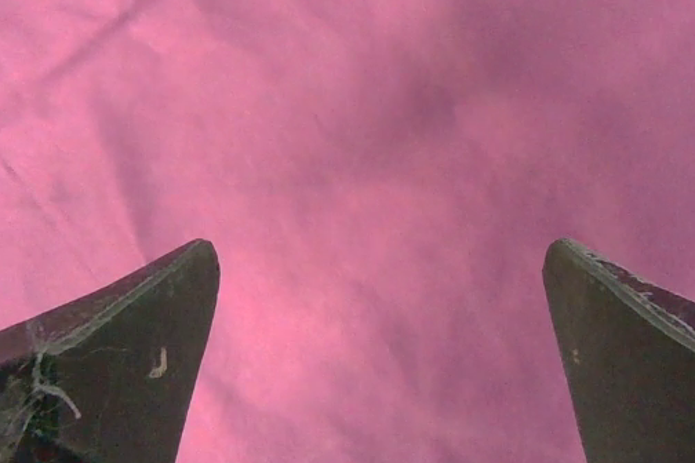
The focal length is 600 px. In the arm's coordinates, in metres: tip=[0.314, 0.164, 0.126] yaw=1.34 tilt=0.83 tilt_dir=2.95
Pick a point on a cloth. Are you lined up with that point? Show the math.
Cloth: pixel (379, 62)
Going straight down, the gripper lands at: (395, 206)
Error right in the image ≈ -0.007 m
Error up in the image ≈ 0.064 m
Image right, in the arm's axes = (cos(yaw), sin(yaw)) = (cos(1.34), sin(1.34)) = (0.229, 0.973)
Image up, in the arm's axes = (-sin(yaw), cos(yaw)) = (-0.973, 0.229)
Move = error right × image right + error up × image up = -0.007 × (0.229, 0.973) + 0.064 × (-0.973, 0.229) = (-0.064, 0.008) m
New position = tip + move = (0.314, 0.164) + (-0.064, 0.008) = (0.250, 0.172) m
Distance to move = √((-0.064)² + 0.008²) = 0.064 m
Lined up (within 0.02 m)? 0.064 ≥ 0.02, so no
